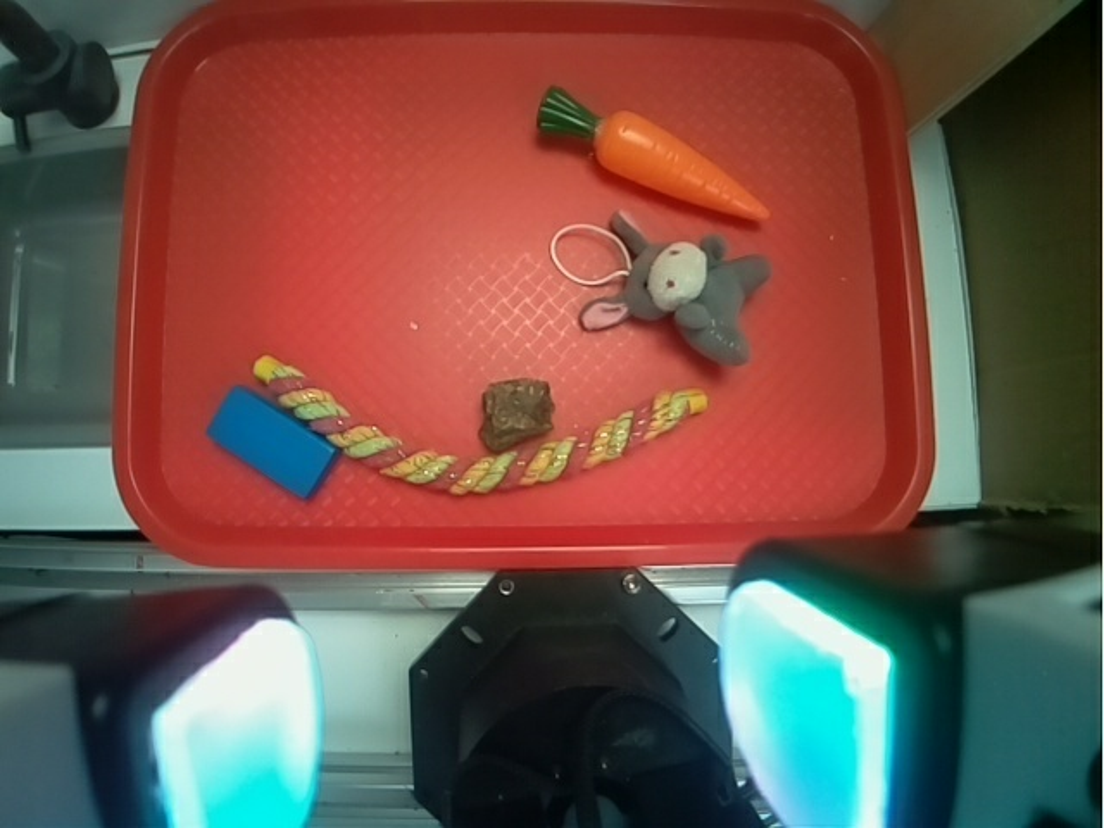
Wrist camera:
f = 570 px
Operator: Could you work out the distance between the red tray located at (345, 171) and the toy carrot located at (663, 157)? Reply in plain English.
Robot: The straight-line distance between the red tray located at (345, 171) and the toy carrot located at (663, 157) is 162 millimeters.
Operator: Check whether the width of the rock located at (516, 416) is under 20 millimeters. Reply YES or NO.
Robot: NO
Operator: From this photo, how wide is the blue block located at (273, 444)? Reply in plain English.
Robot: The true width of the blue block located at (273, 444) is 31 millimeters.
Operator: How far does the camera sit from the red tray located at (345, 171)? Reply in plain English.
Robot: The depth of the red tray located at (345, 171) is 293 millimeters.
